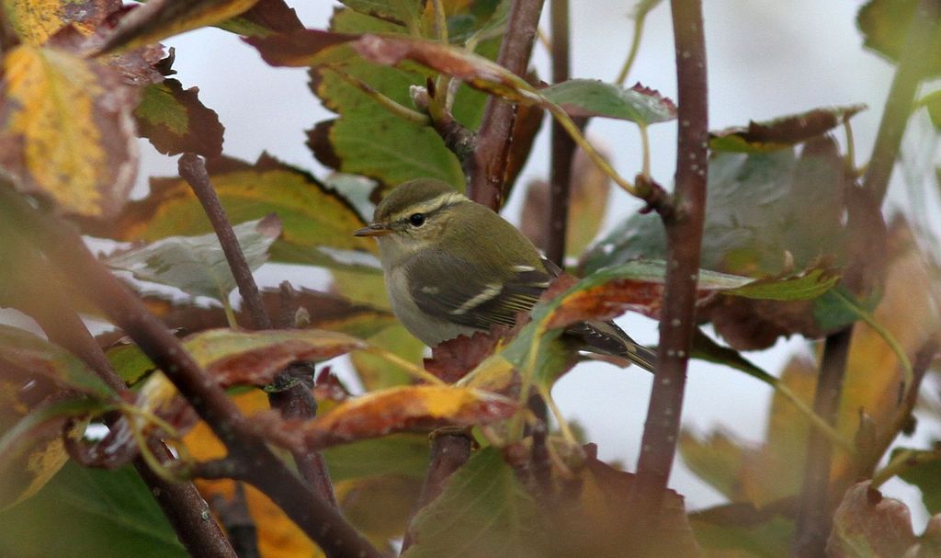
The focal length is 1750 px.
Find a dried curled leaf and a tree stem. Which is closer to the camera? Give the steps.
Dried curled leaf: pixel (404, 412), depth ≈ 43.5 cm
Tree stem: pixel (821, 450), depth ≈ 61.0 cm
Compare the depths: 43.5 < 61.0
Closer: dried curled leaf
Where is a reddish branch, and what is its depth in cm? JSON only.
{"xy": [258, 314], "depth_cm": 55.8}
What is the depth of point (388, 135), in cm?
72.4
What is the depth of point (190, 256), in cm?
58.8
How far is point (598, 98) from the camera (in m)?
0.518
